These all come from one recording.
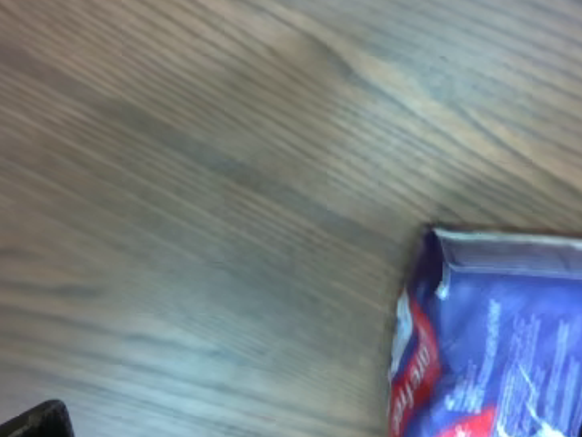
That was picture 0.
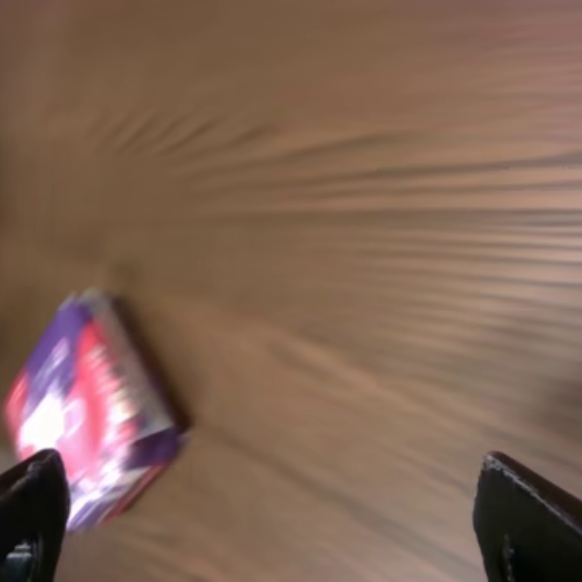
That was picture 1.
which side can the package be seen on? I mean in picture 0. Right
